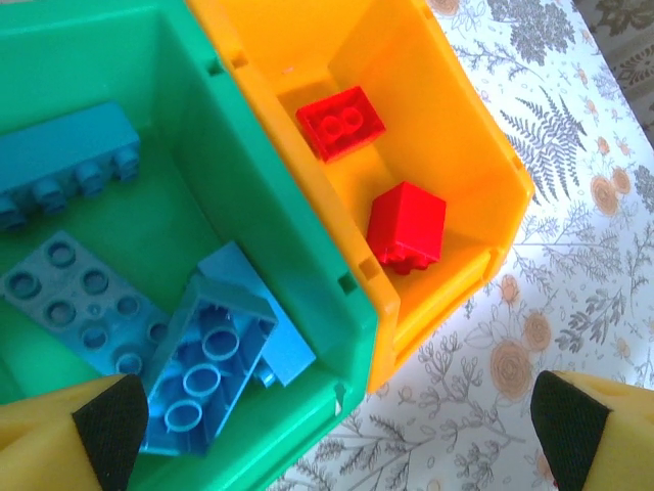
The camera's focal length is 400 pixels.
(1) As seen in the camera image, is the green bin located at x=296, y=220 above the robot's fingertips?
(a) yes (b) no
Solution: (a) yes
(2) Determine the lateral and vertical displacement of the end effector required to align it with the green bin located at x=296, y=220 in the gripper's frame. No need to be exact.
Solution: 1 cm to the left / 2 cm up
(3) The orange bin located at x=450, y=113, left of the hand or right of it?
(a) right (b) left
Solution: (a) right
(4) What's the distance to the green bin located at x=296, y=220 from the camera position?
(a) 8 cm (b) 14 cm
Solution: (b) 14 cm
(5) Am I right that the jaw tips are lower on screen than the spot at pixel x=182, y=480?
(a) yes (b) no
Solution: (b) no
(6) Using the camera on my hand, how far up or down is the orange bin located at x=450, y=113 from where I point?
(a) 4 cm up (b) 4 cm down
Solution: (a) 4 cm up
